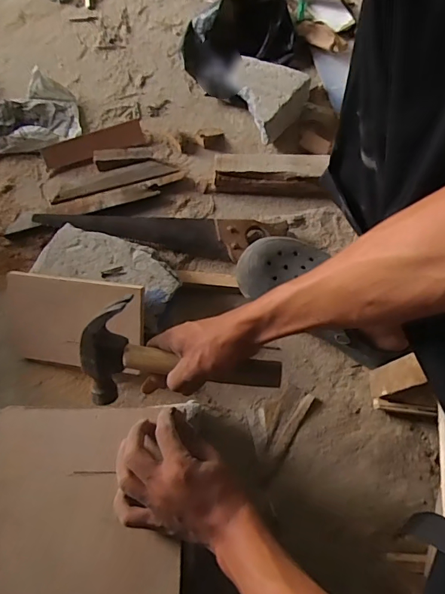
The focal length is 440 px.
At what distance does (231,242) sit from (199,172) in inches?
6.31

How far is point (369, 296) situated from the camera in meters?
0.340

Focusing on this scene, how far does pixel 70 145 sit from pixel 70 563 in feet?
2.056

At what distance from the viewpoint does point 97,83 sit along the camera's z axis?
833mm

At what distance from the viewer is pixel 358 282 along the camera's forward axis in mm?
340

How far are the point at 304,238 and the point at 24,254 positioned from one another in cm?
45.7

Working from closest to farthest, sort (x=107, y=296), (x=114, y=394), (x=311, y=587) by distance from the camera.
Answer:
(x=311, y=587)
(x=114, y=394)
(x=107, y=296)

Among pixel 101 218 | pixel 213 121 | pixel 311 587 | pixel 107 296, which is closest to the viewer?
pixel 311 587

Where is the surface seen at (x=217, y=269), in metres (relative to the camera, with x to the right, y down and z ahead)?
(-0.008, -0.043, 0.706)

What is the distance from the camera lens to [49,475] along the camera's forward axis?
1.498 feet

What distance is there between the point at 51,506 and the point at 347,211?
44.5 centimetres

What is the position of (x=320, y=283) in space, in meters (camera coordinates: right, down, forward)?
(0.081, -0.011, 0.367)

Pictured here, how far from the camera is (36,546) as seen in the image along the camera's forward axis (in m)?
0.434

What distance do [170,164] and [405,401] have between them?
521mm

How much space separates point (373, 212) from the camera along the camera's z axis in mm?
463

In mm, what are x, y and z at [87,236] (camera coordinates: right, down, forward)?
(-201, -90, 659)

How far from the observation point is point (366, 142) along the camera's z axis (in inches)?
16.86

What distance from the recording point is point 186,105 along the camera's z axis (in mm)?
813

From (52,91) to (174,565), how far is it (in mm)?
773

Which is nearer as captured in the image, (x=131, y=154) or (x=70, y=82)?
(x=131, y=154)

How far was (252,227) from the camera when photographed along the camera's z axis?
700 mm

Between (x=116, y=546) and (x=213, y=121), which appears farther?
(x=213, y=121)
